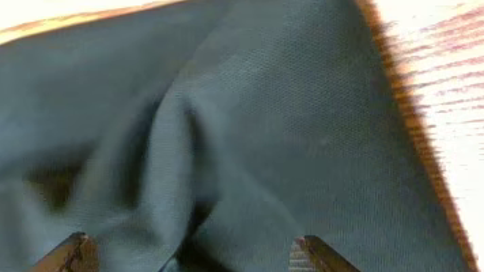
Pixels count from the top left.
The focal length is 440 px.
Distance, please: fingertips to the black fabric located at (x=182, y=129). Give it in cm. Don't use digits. Nine centimetres
